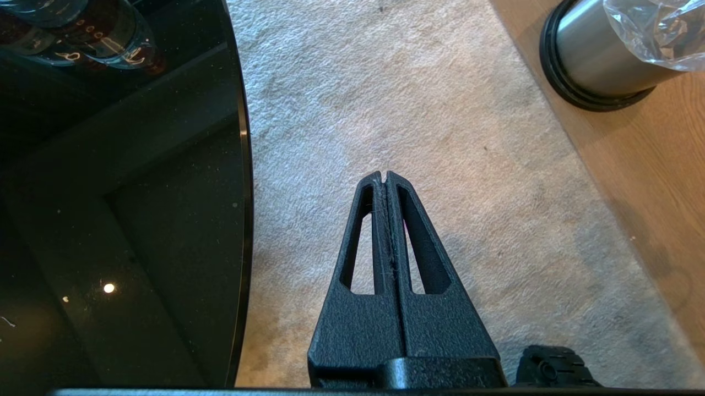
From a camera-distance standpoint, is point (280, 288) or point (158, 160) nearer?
point (158, 160)

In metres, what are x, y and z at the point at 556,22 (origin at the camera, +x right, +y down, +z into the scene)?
(0.363, -0.329, 0.633)

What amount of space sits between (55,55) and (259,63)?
462 mm

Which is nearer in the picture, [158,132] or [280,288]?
[158,132]

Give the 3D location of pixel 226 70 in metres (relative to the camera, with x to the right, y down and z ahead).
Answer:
(-0.069, -0.074, 0.195)

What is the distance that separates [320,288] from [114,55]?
49.2cm

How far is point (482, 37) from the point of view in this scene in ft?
2.133

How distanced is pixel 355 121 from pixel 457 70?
0.682 feet

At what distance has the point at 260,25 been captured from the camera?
25.43 inches

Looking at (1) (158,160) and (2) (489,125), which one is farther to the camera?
(2) (489,125)

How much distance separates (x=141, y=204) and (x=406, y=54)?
559 mm

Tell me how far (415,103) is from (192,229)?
1.670 ft

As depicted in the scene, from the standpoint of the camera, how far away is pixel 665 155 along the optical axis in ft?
2.142

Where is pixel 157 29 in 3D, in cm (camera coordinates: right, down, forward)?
(-11.7, -10.6, 21.2)

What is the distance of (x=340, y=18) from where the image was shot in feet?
2.124

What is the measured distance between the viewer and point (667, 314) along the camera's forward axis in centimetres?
64.3

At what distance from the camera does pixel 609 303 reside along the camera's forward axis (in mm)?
641

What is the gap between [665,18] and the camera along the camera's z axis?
378 mm

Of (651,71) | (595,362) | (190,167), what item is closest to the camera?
(190,167)

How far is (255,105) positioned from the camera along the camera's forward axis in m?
0.639

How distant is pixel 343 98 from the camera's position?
64.5cm

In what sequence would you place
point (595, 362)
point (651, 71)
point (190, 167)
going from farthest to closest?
point (595, 362) > point (651, 71) > point (190, 167)

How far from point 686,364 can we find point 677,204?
0.287 meters
